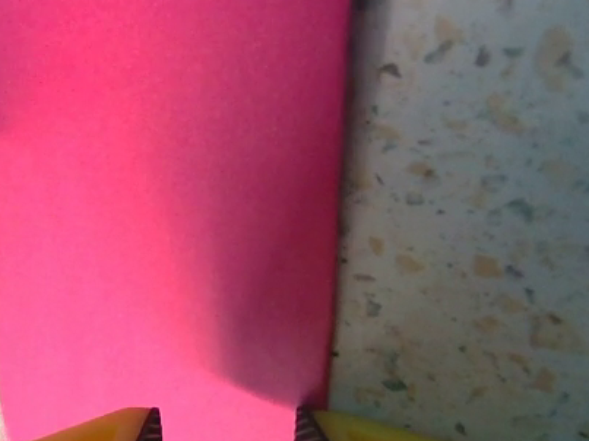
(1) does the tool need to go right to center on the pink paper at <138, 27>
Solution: no
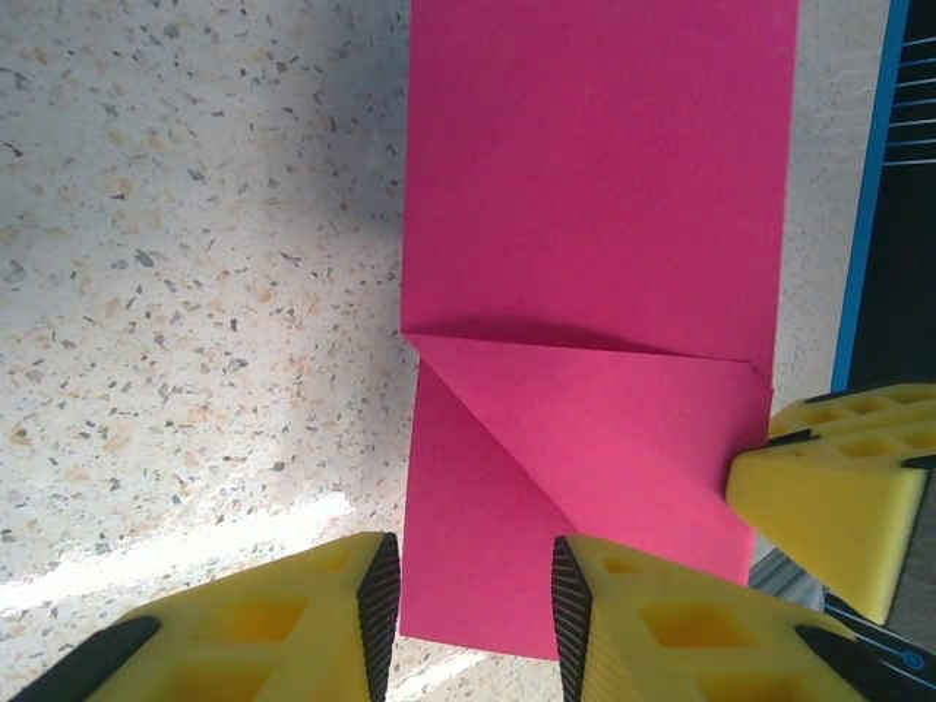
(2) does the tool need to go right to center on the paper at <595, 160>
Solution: yes
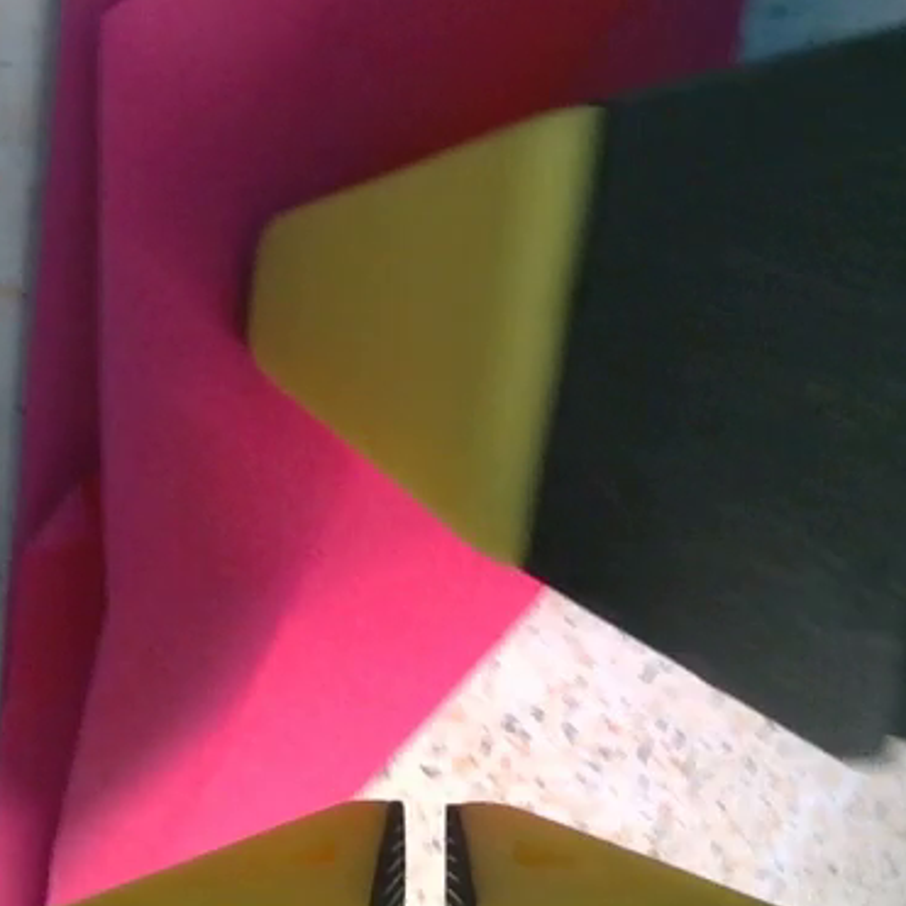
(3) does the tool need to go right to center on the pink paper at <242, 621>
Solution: no
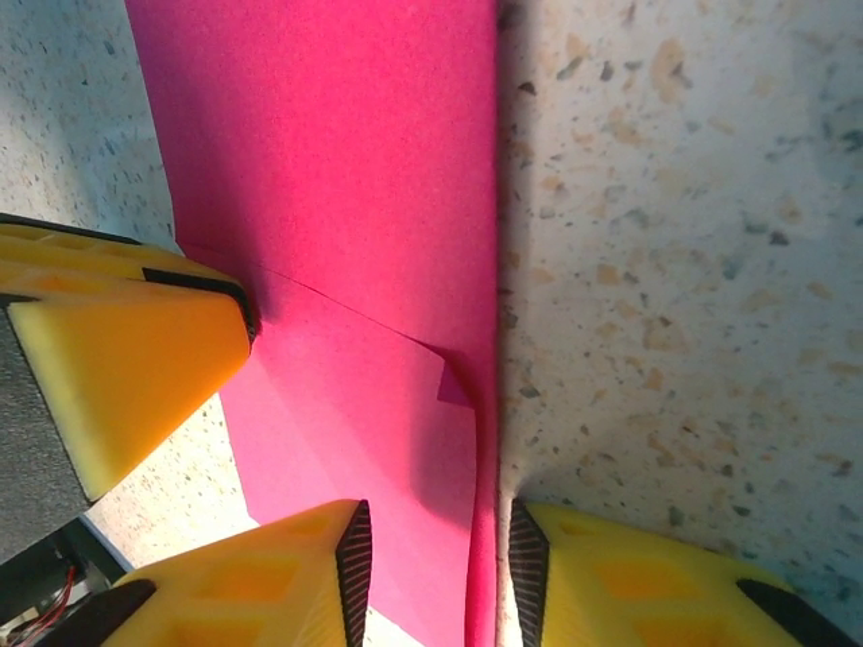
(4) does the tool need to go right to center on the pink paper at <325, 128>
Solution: no
